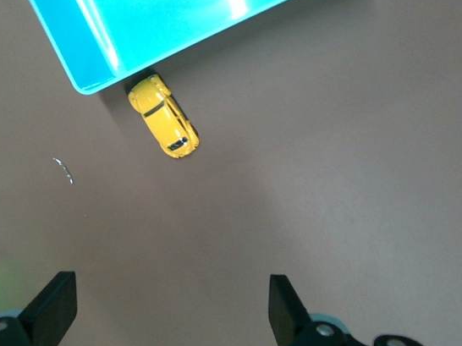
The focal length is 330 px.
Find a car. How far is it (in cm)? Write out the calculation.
Pixel: (164, 117)
Endpoints: (139, 81), (189, 154)
Size in pixels = √((189 − 139)² + (154 − 81)²) = 88 px
Actual size ≈ 10.8 cm
Depth = focal length × actual size / size in pixels = 330 × 10.8 / 88 = 40.5 cm
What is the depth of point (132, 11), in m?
0.39
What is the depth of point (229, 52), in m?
0.39
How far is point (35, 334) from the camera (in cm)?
11.5
